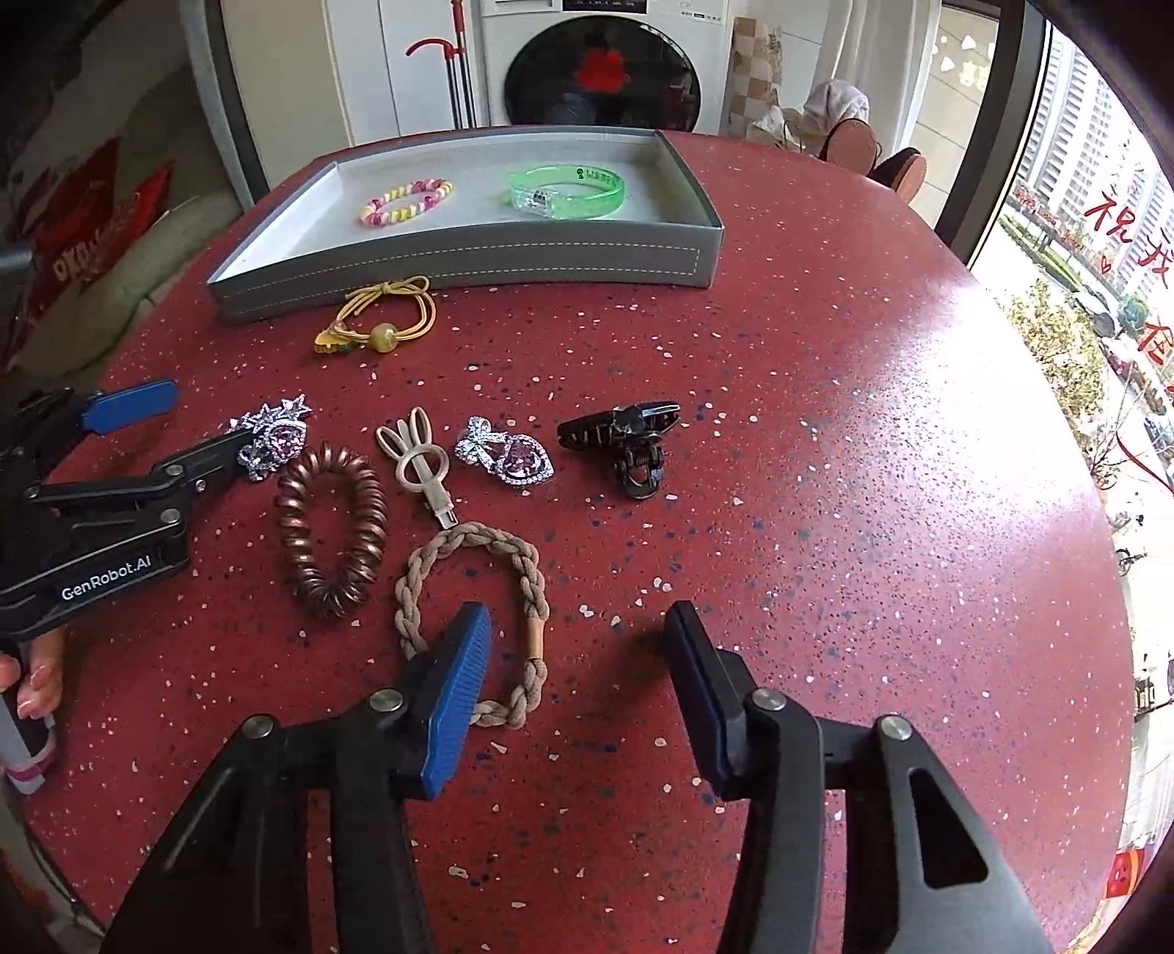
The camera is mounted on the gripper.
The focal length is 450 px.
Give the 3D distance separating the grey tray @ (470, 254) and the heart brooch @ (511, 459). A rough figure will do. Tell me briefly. Best guess: 0.12 m.
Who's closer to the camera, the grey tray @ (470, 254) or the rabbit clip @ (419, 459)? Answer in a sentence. The rabbit clip is in front.
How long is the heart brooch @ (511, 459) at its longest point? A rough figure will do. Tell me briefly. Somewhere around 0.03 m.
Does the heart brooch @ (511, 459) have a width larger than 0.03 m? no
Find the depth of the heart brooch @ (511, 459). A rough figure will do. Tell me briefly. Around 0.15 m.
